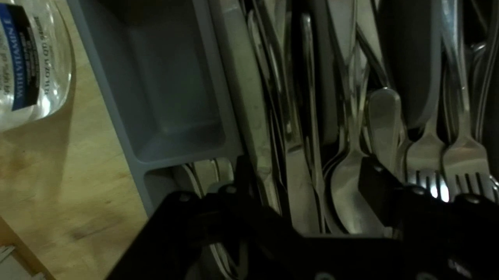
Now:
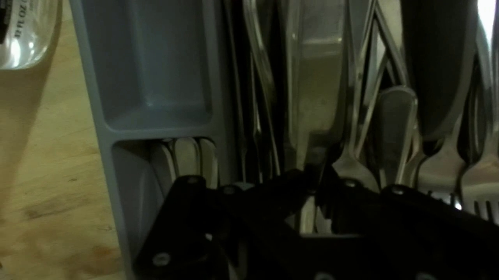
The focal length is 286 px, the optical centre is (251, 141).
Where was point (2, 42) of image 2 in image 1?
[35, 103]
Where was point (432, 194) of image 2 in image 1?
[420, 174]
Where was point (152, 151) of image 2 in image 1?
[174, 170]
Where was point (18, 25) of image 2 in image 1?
[46, 84]
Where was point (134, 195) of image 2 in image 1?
hidden
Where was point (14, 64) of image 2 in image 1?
[44, 114]
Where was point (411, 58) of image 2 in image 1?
[390, 60]
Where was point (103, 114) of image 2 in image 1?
[133, 150]
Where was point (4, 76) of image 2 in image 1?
[32, 122]
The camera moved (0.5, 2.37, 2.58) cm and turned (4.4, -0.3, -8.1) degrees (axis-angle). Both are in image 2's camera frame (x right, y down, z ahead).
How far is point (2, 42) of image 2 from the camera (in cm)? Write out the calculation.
Same point in image 1: (35, 103)
Lens distortion: small
Without the rotation = (35, 103) rotated by (-4.4, 0.3, 8.1) degrees = (46, 96)
Disparity in y = 96 − 42 = 54 px
Pixels from centre = 96 − 141 = -45 px
Depth = (focal length × move down − pixels from centre × move ahead) / disparity = (286 × 2.37 − (-45) × 2.58) / 54 = (677.82 − (-116.1)) / 54 = 793.92 / 54 = 14.7 cm
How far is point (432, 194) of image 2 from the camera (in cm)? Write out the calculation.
Same point in image 1: (420, 174)
Lens distortion: small
Without the rotation = (420, 174) rotated by (-4.4, 0.3, 8.1) degrees = (417, 221)
Disparity in y = 221 − 194 = 27 px
Pixels from centre = 221 − 141 = 80 px
Depth = (focal length × move down − pixels from centre × move ahead) / disparity = (286 × 2.37 − 80 × 2.58) / 27 = (677.82 − 206.4) / 27 = 471.42 / 27 = 17.5 cm
